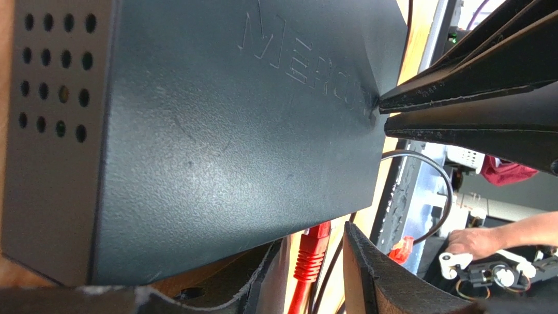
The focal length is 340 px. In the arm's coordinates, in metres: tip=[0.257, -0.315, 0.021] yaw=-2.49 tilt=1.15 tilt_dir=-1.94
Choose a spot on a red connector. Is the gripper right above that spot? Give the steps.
Red connector: at (315, 239)
Going straight down, the gripper lands at: (314, 232)
Gap right in the image ≈ 0.000 m
Gap up in the image ≈ -0.004 m
Image right, in the arm's axes = (cos(yaw), sin(yaw)) = (cos(-2.49), sin(-2.49)) = (-0.795, -0.606)
Image up, in the arm's axes = (-sin(yaw), cos(yaw)) = (0.606, -0.795)
Move = gap right × image right + gap up × image up = 0.000 × (-0.795, -0.606) + (-0.004) × (0.606, -0.795) = (-0.002, 0.003) m
Target = tip + move = (0.257, -0.315) + (-0.002, 0.003) = (0.255, -0.312) m
Length of the move = √((-0.002)² + 0.003²) = 0.004 m
Lined up (within 0.02 m)? 0.004 < 0.02, so yes
